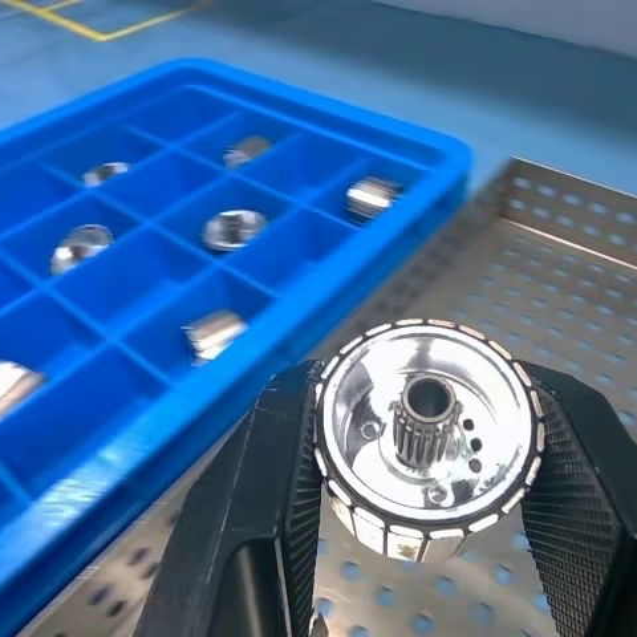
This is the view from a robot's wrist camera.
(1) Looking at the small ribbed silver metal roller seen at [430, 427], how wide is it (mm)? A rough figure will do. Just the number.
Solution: 35
